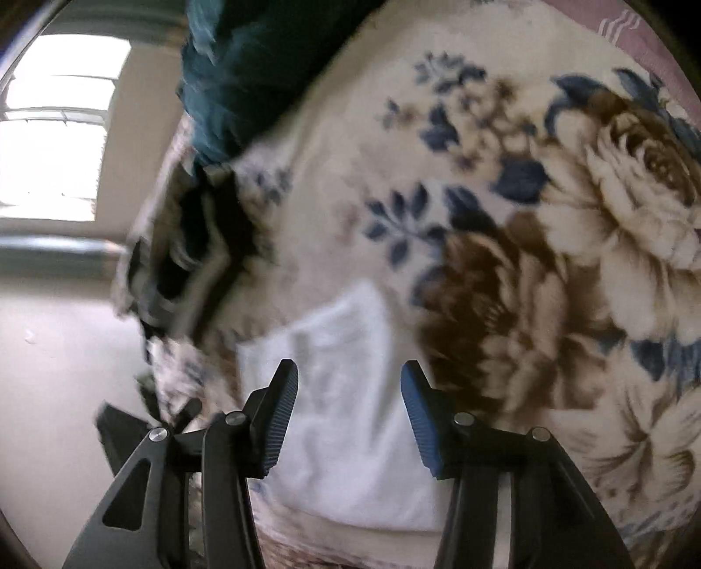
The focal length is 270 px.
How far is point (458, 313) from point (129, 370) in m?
2.414

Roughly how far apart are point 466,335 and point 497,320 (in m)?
0.026

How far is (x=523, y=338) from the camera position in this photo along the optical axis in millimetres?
156

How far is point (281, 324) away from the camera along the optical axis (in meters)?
0.327

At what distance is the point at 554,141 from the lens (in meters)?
0.136

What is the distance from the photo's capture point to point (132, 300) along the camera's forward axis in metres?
0.399

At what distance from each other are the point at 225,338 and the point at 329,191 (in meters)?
0.318

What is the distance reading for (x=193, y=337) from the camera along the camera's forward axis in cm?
51.4

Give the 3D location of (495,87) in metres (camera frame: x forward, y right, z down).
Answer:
(0.162, 0.131, -0.187)

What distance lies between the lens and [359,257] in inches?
9.95

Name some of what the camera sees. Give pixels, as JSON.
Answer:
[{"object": "bright window", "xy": [57, 123]}]

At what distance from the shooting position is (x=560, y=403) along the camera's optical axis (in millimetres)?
130

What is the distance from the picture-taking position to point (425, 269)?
210 millimetres

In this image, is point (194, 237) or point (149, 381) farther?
point (149, 381)

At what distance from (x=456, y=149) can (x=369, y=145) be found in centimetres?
9.6

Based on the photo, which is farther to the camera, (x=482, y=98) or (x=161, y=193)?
(x=161, y=193)

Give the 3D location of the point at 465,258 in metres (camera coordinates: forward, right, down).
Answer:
(0.188, 0.086, -0.028)

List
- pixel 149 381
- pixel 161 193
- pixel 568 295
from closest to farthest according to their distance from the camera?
pixel 568 295, pixel 161 193, pixel 149 381
